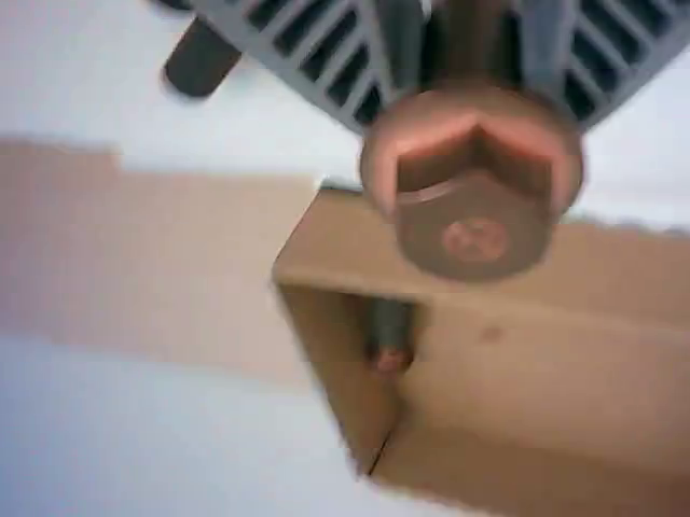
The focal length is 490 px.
The distance from the camera to the spot at pixel column 173, row 289 is 33cm.
The 3D distance between the spot at pixel column 173, row 289 and the spot at pixel column 108, row 269 comes to 5cm.
In camera coordinates, the spot at pixel column 108, row 269 has a depth of 34cm.
In this image, the depth of the spot at pixel column 155, row 257 is roughly 33cm.
